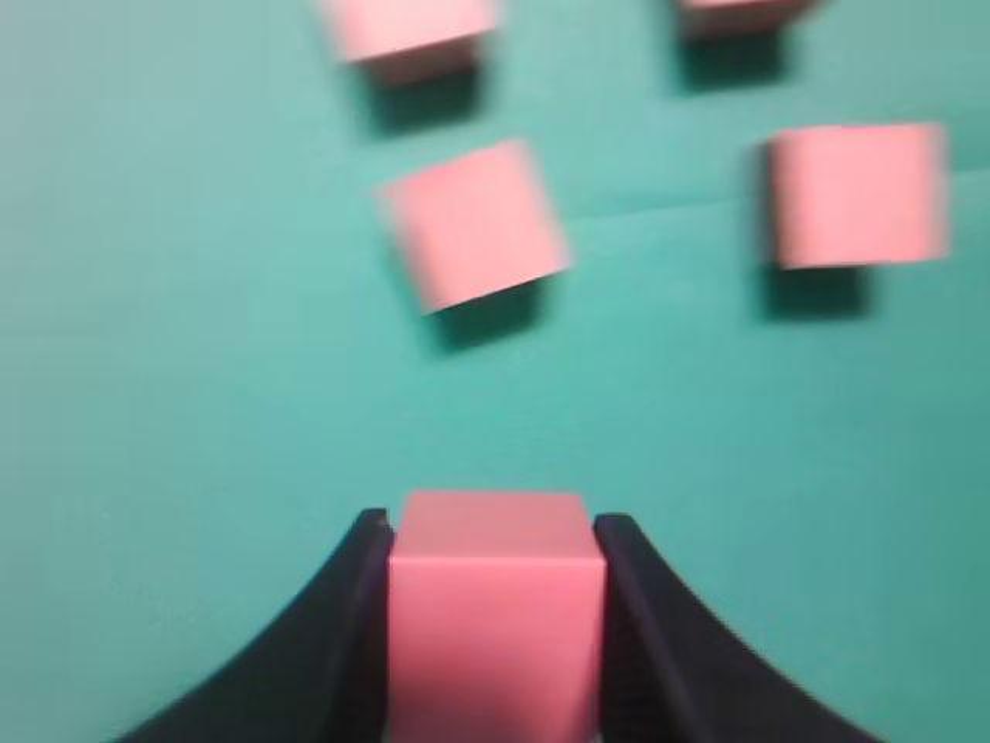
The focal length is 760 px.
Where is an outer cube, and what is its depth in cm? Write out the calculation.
Pixel: (497, 573)
Opposite edges: (389, 617), (602, 617)
Apparent size = 602 - 389 = 213 px
True size ≈ 2.9 cm
Distance from the camera = focal length · true size / apparent size = 760 · 2.9 / 213 = 10.3 cm
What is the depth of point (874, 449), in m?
0.20
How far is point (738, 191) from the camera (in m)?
0.20
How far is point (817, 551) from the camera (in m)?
0.21
